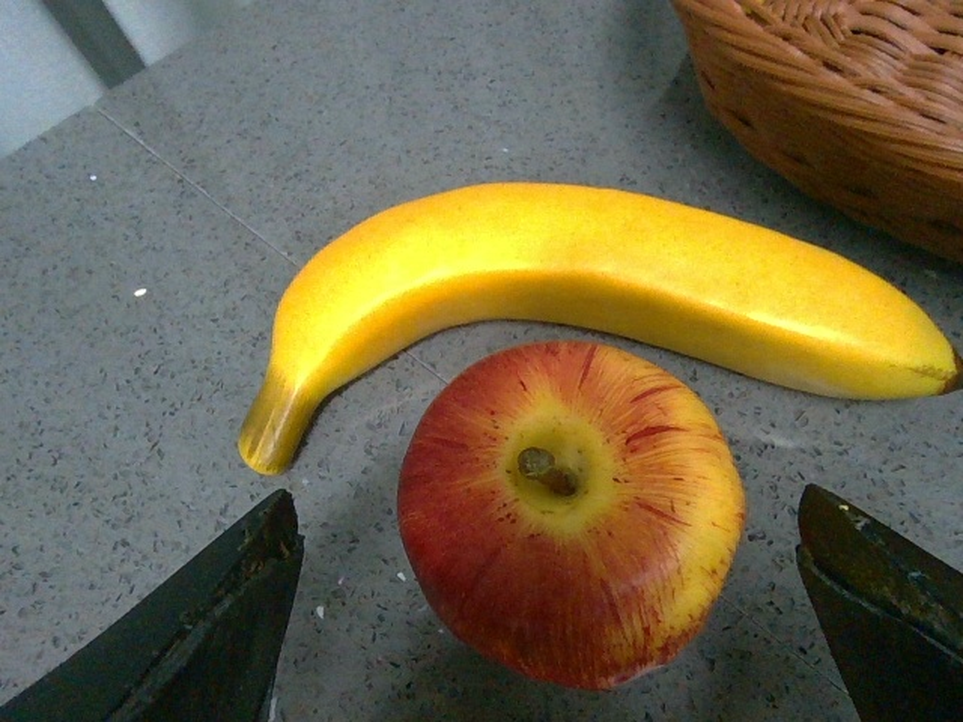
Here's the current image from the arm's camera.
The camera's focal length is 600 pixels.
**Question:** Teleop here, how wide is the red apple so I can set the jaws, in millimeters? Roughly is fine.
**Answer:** 60 millimetres

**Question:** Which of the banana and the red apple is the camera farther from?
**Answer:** the banana

